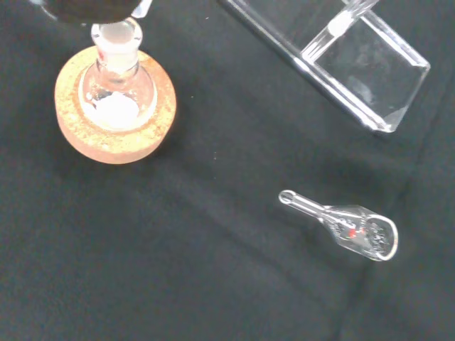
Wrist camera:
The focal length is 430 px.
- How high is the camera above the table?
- 31.0 cm
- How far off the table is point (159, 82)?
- 3.2 cm
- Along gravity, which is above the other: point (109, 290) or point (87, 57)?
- point (87, 57)
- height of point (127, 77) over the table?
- 6.0 cm
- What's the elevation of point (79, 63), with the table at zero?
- 3.0 cm
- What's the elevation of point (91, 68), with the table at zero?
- 4.2 cm
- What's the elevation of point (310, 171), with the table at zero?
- 0.0 cm
